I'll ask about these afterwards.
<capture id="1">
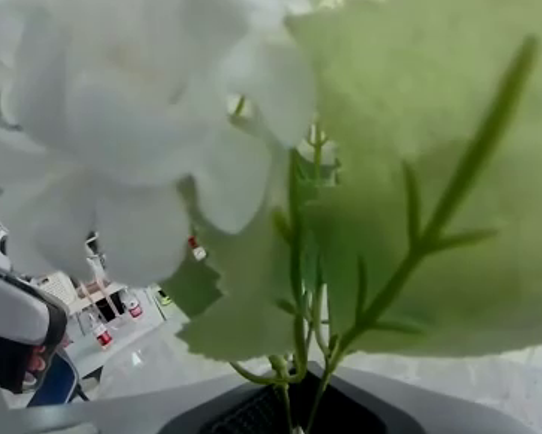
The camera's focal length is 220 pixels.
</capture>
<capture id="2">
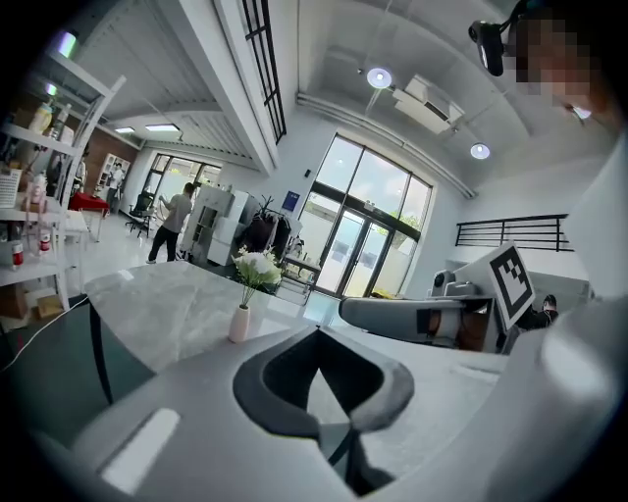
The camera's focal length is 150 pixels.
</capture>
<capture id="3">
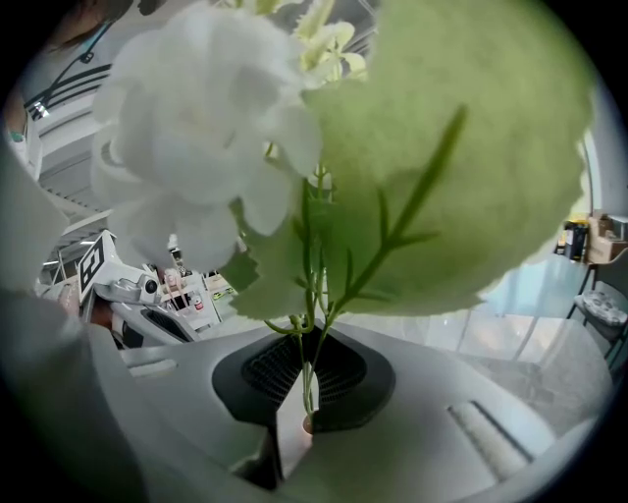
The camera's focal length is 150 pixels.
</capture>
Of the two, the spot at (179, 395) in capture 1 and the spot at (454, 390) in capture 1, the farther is the spot at (179, 395) in capture 1.
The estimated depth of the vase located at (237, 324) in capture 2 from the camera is 38.6 cm.
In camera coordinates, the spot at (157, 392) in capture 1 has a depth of 28.7 cm.
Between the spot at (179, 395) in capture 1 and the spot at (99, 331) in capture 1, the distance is 134.7 cm.
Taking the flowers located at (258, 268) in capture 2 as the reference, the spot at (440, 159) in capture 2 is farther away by 287.0 cm.
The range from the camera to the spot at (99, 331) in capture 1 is 114.3 cm.
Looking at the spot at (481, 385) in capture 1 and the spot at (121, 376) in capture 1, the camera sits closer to the spot at (481, 385) in capture 1.
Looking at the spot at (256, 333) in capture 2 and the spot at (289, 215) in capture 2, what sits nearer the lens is the spot at (256, 333) in capture 2.
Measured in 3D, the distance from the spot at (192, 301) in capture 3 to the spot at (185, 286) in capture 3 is 28.1 cm.
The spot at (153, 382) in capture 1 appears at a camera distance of 31.5 cm.
